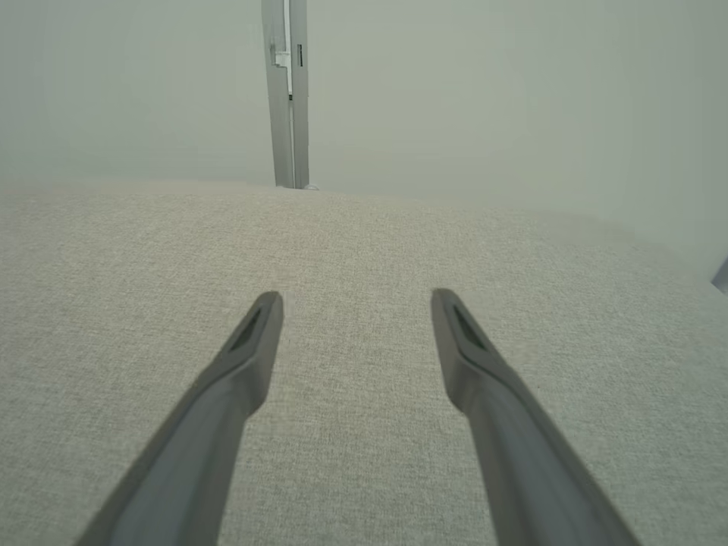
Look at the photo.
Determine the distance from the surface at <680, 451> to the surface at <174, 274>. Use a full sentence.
The distance separating the surface at <680, 451> and the surface at <174, 274> is roughly 344 mm.
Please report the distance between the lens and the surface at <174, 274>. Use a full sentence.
The camera's distance to the surface at <174, 274> comes out to 283 mm.
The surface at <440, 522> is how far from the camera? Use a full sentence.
The camera's distance to the surface at <440, 522> comes out to 169 mm.
